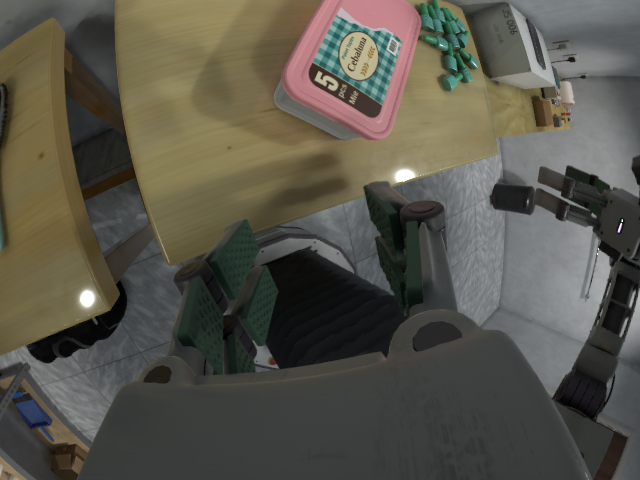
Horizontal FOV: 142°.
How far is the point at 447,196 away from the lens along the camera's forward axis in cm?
161.2

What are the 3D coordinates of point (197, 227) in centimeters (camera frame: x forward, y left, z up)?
(29.8, 15.3, 1.6)

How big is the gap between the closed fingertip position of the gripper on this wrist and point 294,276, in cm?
61.1

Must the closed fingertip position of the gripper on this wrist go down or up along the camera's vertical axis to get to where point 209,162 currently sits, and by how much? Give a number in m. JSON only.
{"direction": "up", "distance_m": 0.104}

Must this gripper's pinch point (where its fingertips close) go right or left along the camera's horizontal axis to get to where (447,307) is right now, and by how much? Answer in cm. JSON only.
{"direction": "right", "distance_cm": 2.9}

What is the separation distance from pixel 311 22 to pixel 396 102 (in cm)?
14.8

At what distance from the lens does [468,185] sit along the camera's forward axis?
1712mm

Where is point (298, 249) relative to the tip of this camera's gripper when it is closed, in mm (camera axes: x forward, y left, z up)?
(789, 75, -26)

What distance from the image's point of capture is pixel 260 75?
290 millimetres

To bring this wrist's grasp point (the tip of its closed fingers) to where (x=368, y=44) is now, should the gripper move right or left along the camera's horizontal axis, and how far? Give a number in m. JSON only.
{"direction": "right", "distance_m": 0.063}

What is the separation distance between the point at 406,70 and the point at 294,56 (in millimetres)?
165

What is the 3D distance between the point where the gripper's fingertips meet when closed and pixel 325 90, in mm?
210

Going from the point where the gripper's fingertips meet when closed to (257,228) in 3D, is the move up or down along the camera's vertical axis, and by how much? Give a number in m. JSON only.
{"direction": "up", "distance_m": 0.024}

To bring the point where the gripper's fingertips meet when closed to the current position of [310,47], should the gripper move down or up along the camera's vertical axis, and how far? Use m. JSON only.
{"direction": "up", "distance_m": 0.223}

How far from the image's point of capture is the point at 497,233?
2.075m

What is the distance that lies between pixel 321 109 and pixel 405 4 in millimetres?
265

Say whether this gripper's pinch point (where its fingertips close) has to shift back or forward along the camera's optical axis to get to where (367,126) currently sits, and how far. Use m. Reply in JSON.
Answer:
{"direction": "forward", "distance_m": 0.154}

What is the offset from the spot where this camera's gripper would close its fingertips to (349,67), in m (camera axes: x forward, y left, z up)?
(0.126, -0.036, 0.211)

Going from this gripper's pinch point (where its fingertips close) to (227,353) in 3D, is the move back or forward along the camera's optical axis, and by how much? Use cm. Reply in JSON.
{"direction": "back", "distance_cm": 3.9}

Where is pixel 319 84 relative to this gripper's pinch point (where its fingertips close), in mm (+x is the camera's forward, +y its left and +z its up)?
(116, -1, 177)
